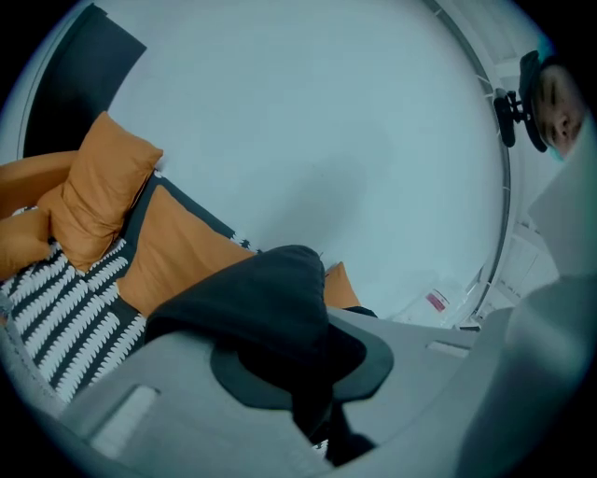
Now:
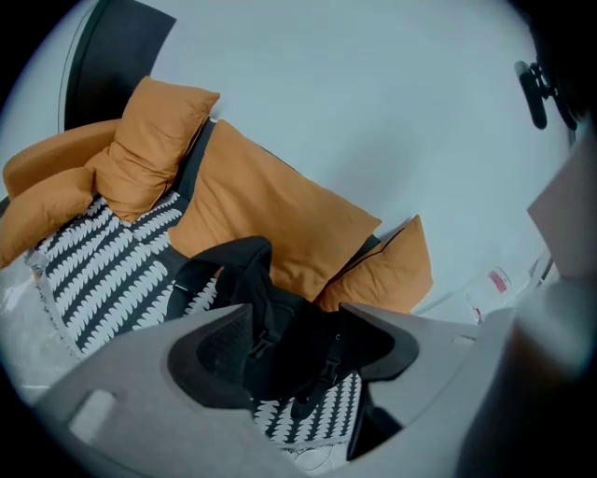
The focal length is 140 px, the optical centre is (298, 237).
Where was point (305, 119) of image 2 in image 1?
[236, 181]
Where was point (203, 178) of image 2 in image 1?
[143, 241]
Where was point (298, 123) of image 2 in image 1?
[230, 185]
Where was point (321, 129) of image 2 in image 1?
[250, 191]
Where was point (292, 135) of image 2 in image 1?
[225, 196]
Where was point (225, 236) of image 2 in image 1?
[161, 292]
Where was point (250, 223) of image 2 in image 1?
[182, 281]
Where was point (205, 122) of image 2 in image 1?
[149, 178]
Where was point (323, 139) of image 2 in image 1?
[252, 201]
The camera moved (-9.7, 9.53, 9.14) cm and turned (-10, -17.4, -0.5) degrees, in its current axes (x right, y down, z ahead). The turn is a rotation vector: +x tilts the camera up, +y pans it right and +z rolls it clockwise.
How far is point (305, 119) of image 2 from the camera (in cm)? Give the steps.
Match in image 1: (236, 181)
Lens distortion: too large to triangulate
Depth ~ 36.6 cm
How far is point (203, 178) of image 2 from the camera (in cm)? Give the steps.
Match in image 1: (143, 241)
Lens distortion: too large to triangulate
Depth ~ 29.4 cm
